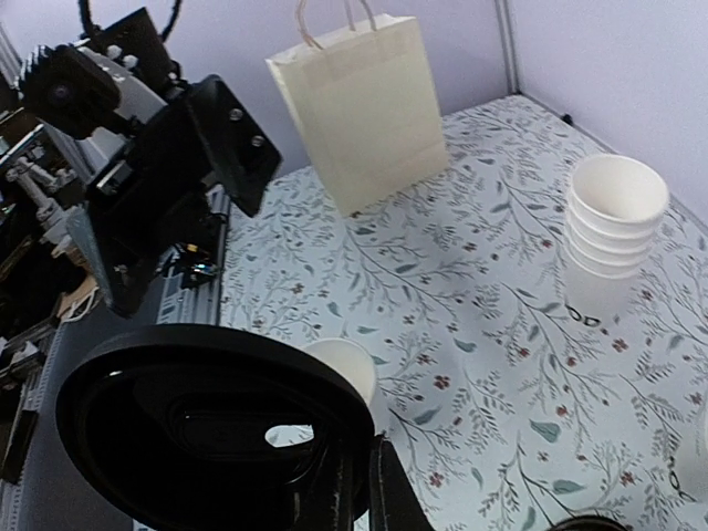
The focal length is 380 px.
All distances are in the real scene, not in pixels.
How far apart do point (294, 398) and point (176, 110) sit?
6.65 inches

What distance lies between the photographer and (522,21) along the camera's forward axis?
637 millimetres

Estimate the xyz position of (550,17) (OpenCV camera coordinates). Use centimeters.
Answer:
(36.9, -46.5, 54.4)

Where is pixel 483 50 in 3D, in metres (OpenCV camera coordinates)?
(0.295, -0.487, 0.737)

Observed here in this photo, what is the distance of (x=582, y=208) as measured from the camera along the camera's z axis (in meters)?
0.253

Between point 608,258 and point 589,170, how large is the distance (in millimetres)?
81

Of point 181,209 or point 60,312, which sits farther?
point 60,312

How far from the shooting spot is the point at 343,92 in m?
0.489

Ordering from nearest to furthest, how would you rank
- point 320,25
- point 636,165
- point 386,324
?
1. point 636,165
2. point 386,324
3. point 320,25

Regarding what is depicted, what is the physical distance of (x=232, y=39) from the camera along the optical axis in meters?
0.631

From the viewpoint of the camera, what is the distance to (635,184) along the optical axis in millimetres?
265

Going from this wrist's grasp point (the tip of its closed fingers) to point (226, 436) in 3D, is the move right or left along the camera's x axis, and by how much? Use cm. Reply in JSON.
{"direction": "left", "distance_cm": 3.9}

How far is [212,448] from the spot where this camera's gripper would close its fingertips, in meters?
0.046

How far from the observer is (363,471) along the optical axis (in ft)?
0.283

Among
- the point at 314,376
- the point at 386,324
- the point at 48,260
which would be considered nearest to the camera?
the point at 314,376

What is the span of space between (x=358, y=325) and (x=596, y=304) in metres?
0.276

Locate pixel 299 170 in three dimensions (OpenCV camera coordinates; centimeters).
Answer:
(-12.1, -19.7, 79.0)

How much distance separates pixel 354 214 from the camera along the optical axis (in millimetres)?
621

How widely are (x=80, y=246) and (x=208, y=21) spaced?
0.643 meters

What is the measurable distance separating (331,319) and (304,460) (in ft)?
1.246

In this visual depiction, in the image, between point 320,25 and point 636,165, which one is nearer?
point 636,165

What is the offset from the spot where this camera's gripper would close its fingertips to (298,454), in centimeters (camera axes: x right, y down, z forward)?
(-1.9, 0.6, 1.1)

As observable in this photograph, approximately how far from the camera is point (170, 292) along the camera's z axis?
636 millimetres

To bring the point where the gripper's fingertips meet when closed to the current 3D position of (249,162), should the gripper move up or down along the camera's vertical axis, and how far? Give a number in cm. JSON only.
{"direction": "up", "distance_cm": 10.6}

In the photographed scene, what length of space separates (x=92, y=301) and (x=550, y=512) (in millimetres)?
905

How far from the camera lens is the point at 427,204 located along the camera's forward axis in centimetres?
58.3

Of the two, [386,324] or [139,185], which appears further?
[386,324]
